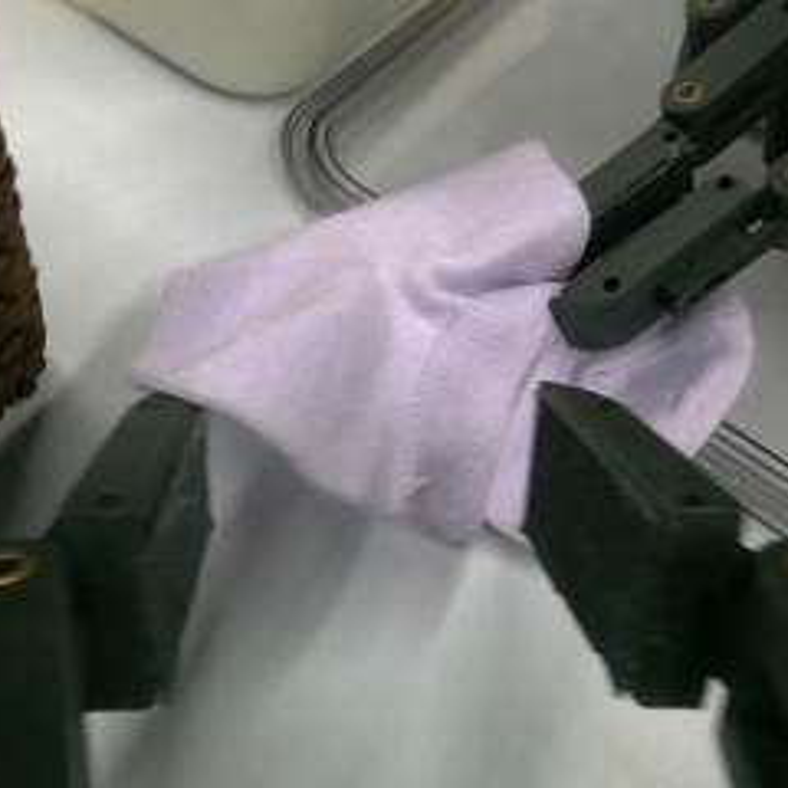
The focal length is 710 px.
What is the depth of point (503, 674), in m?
0.127
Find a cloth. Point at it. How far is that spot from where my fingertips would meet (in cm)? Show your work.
Where the fingertips would meet: at (363, 441), depth ≈ 11.4 cm
Cloth: at (366, 336), depth ≈ 10.4 cm
Forward = object depth − fingertip depth = 10.4 − 11.4 = -1.0 cm
Right of the fingertips ≈ 0.0 cm
Down from the fingertips ≈ -1.6 cm
Straight-line distance = √(forward² + right² + down²) = √((-1.0)² + 0.0² + (-1.6)²) = 1.9 cm
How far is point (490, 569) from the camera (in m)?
0.137
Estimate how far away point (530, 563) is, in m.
0.138
